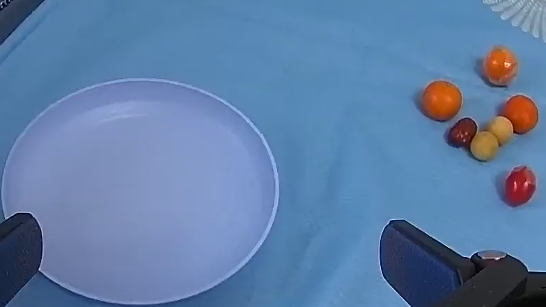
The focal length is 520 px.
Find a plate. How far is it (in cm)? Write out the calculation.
Position in the image: (147, 184)
Opposite edges: (1, 192), (278, 192)
Size in the image = 278 - 1 = 277 px
Real size ~ 19.7 cm
Depth = focal length * real size / size in the image = 520 * 19.7 / 277 = 37.0 cm
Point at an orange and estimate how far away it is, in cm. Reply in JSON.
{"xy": [442, 99], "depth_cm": 44.0}
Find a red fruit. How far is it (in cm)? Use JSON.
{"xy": [519, 180], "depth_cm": 37.4}
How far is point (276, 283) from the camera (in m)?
0.333
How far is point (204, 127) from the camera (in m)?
0.417
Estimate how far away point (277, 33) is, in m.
0.528
